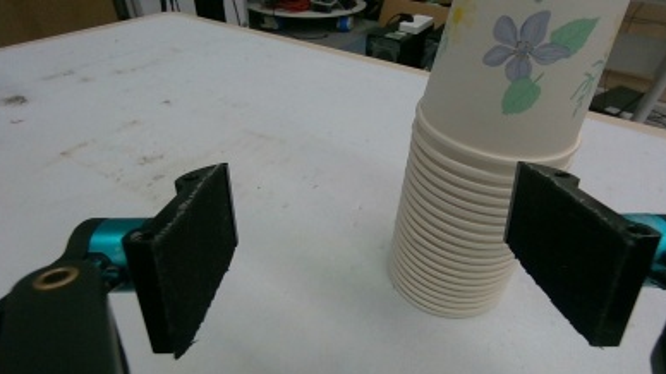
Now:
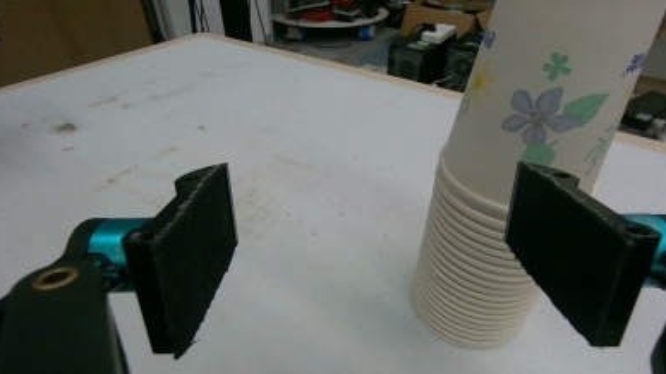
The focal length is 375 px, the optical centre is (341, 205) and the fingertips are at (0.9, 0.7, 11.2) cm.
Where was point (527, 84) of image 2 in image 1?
[511, 9]
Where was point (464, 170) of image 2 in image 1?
[444, 117]
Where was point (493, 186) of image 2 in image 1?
[476, 130]
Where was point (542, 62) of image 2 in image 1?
out of view
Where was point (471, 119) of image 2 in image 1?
[450, 57]
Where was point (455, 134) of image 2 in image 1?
[434, 79]
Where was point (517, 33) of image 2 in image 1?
out of view
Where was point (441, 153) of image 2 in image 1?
[419, 105]
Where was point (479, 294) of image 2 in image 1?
[460, 256]
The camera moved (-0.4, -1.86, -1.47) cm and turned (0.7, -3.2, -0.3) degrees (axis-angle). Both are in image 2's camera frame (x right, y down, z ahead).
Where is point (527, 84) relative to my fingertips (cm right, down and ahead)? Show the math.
Same point in image 1: (511, 9)
Lens distortion: small
With the camera's turn undone = (511, 9) rotated by (-0.7, 3.2, 0.3) degrees = (537, 10)
Disparity in y = 10 - 84 = -74 px
Pixels from centre = 10 - 205 = -195 px
Depth = (focal length × move down - pixels from centre × move ahead) / disparity = (375 × (-1.86) - (-195) × (-1.47)) / (-74) = (-697.5 - 286.65) / (-74) = -984.15 / (-74) = 13.3 cm
Right of the camera = (x - centre x) × depth / focal length = (527 - 341) × 13.3 / 375 = 6.6 cm
Down from the camera = (y - centre y) × depth / focal length = (84 - 205) × 13.3 / 375 = -4.3 cm
From the fingertips = (right, down, depth) - fingertips = (6.6, -4.3, 13.3) - (0.9, 0.7, 11.2) = (5.7, -5.0, 2.1) cm
Between the fingers? no
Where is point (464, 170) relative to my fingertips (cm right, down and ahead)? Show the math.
Same point in image 1: (444, 117)
Lens distortion: small
With the camera's turn undone = (444, 117) rotated by (-0.7, 3.2, 0.3) degrees = (467, 121)
Disparity in y = 121 - 170 = -49 px
Pixels from centre = 121 - 205 = -84 px
Depth = (focal length × move down - pixels from centre × move ahead) / disparity = (375 × (-1.86) - (-84) × (-1.47)) / (-49) = (-697.5 - 123.48) / (-49) = -820.98 / (-49) = 16.8 cm
Right of the camera = (x - centre x) × depth / focal length = (464 - 341) × 16.8 / 375 = 5.5 cm
Down from the camera = (y - centre y) × depth / focal length = (170 - 205) × 16.8 / 375 = -1.6 cm
From the fingertips = (right, down, depth) - fingertips = (5.5, -1.6, 16.8) - (0.9, 0.7, 11.2) = (4.6, -2.3, 5.6) cm
Between the fingers? no
